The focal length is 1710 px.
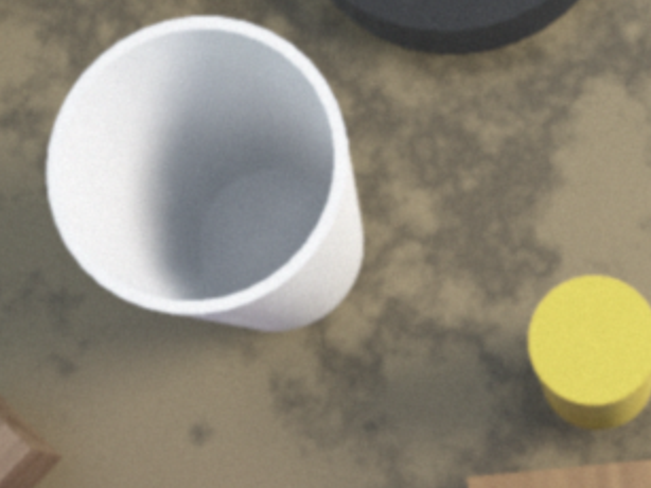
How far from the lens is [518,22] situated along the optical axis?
523 mm

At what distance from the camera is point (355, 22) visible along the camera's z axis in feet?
1.800

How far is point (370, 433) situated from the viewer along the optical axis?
1.716 feet

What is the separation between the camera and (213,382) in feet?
1.754

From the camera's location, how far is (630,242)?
20.52 inches
